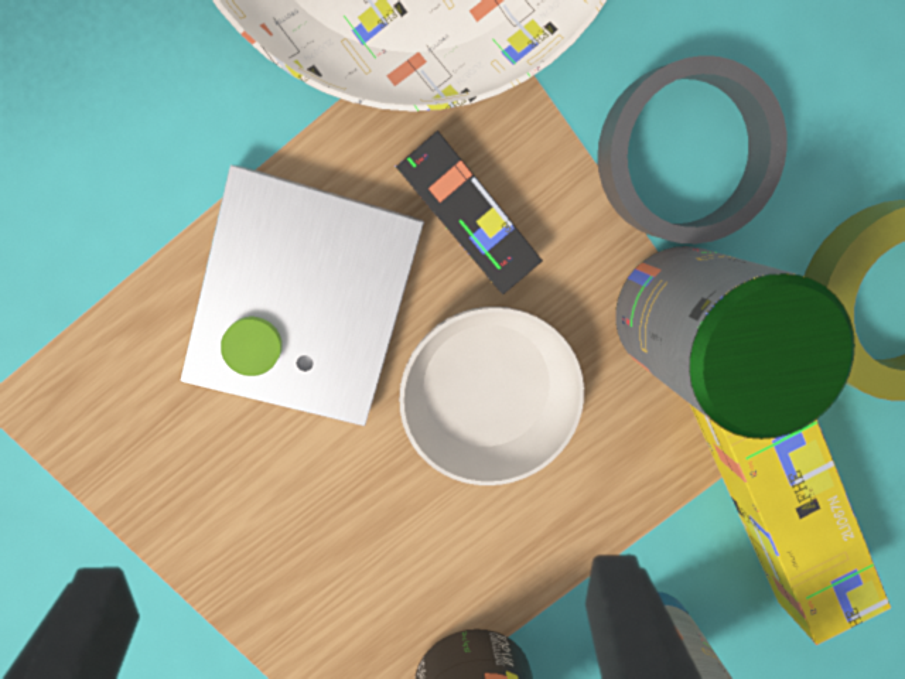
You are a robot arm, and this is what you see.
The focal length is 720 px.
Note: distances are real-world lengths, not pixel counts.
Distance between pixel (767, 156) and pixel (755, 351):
0.128 meters
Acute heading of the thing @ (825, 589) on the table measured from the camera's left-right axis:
63°
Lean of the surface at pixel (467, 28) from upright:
90°
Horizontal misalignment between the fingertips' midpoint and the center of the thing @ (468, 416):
0.087 meters
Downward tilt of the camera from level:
75°
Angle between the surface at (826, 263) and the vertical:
0°
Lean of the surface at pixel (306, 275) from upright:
90°
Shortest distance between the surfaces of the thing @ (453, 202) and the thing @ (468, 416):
0.006 meters
